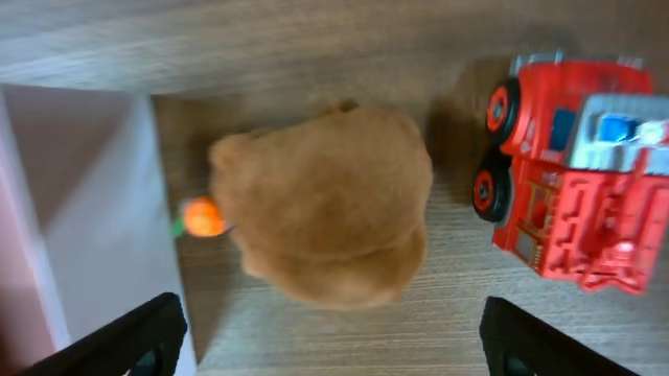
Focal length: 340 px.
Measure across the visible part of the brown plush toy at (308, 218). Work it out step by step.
Physical span ≈ 8.9 cm
Edges: (234, 242), (432, 180)
Apparent span = √((432 − 234)² + (242 − 180)²) = 207 px
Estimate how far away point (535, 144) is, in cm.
14.9
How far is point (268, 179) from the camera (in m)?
0.134
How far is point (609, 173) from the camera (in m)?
0.130
